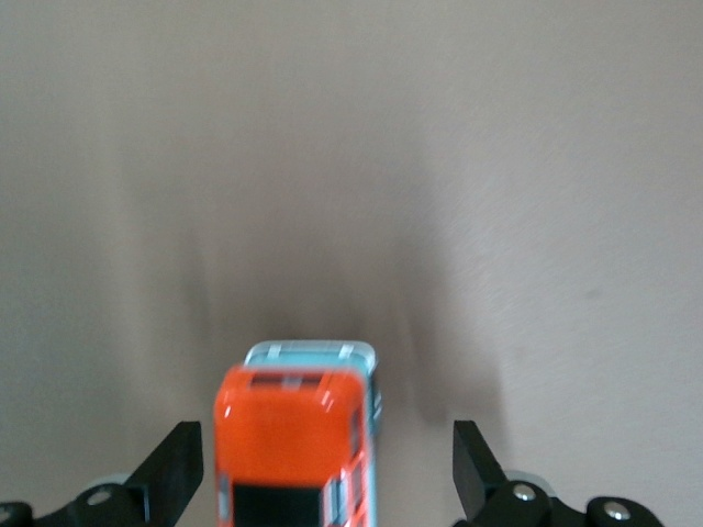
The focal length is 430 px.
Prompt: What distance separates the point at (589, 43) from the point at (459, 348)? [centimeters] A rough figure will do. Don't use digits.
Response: Thirteen centimetres

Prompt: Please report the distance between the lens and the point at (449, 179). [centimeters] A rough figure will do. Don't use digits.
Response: Seventeen centimetres

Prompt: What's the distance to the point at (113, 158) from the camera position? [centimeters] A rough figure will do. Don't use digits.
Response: Eighteen centimetres

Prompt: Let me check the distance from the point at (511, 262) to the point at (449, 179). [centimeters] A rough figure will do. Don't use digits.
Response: Four centimetres

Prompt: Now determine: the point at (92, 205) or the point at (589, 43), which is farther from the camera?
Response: The point at (92, 205)

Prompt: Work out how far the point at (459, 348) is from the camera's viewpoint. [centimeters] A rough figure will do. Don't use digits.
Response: Seventeen centimetres

